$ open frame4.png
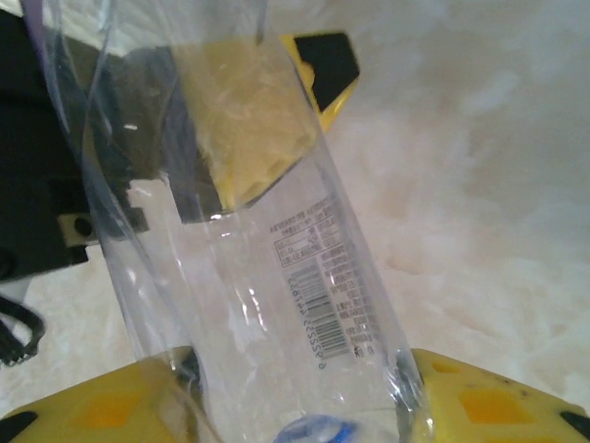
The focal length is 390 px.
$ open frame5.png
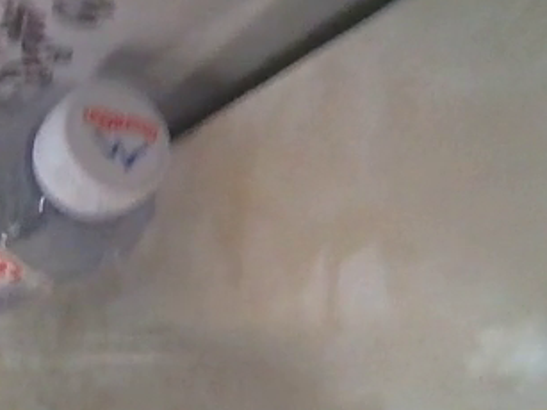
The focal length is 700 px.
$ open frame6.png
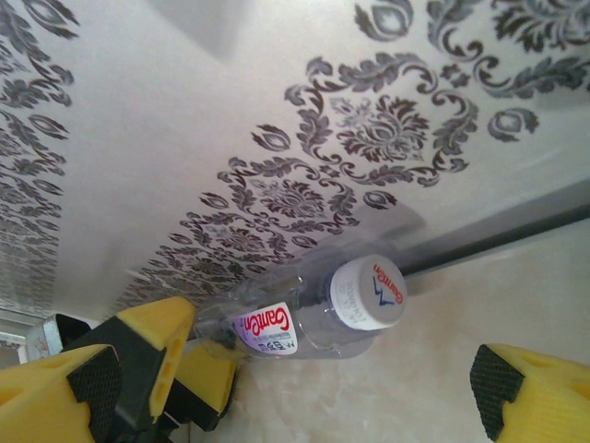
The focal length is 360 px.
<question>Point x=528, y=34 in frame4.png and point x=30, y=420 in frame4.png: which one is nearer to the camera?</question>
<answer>point x=30, y=420 in frame4.png</answer>
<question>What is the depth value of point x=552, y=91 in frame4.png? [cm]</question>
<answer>roughly 16.1 centimetres</answer>
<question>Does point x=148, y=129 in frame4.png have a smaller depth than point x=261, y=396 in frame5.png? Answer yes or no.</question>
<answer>yes</answer>
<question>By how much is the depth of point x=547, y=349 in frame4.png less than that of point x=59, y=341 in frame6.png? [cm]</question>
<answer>10.1 centimetres</answer>
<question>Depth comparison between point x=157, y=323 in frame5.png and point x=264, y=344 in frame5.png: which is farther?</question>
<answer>point x=157, y=323 in frame5.png</answer>
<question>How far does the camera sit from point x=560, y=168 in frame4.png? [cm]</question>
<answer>roughly 15.4 centimetres</answer>
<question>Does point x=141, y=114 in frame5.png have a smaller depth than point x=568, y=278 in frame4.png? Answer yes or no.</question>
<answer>no</answer>
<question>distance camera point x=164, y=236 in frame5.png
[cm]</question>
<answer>roughly 20.2 centimetres</answer>
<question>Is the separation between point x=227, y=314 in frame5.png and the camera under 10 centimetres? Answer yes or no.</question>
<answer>no</answer>
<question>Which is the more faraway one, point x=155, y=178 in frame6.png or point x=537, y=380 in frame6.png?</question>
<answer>point x=155, y=178 in frame6.png</answer>
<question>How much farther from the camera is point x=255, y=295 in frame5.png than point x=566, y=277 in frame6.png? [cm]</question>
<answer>4.6 centimetres</answer>
